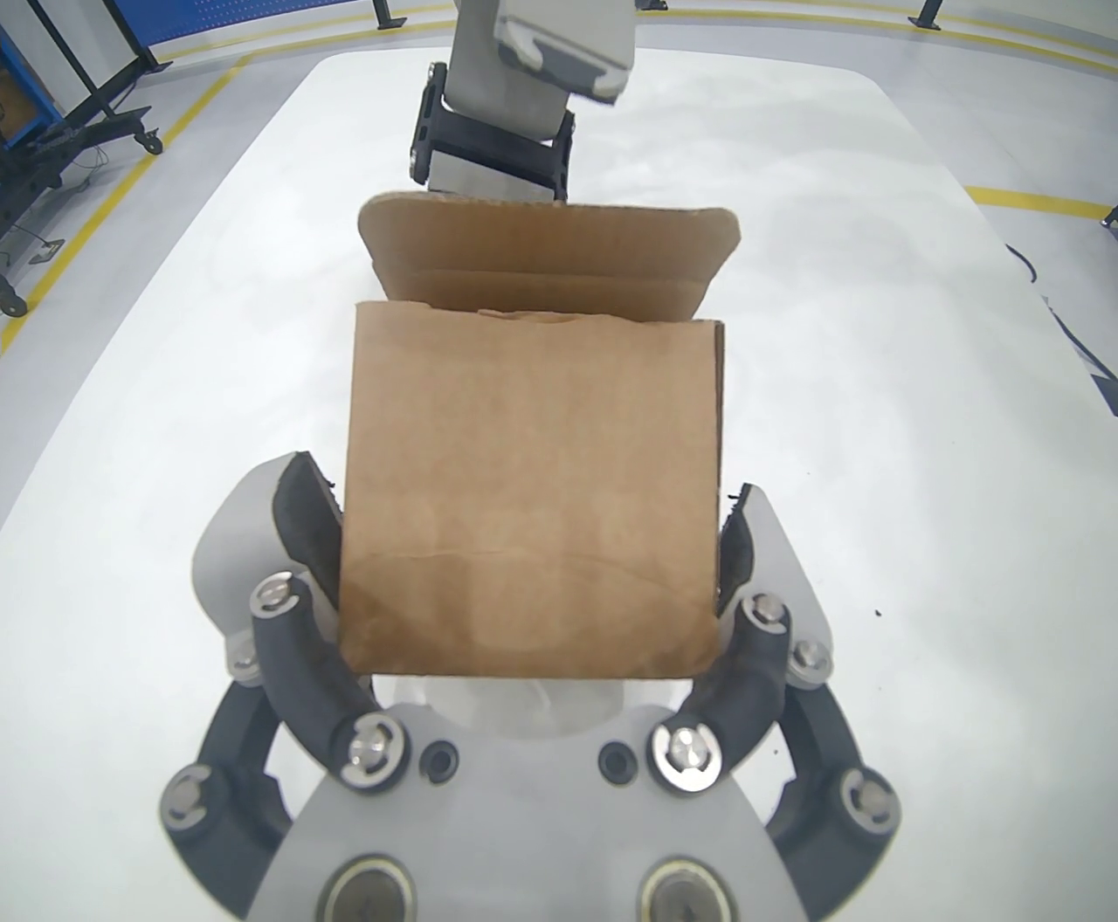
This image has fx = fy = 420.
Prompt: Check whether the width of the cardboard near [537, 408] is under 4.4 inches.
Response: Yes

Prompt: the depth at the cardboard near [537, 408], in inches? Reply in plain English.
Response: The camera is 3.7 inches from the cardboard near [537, 408].

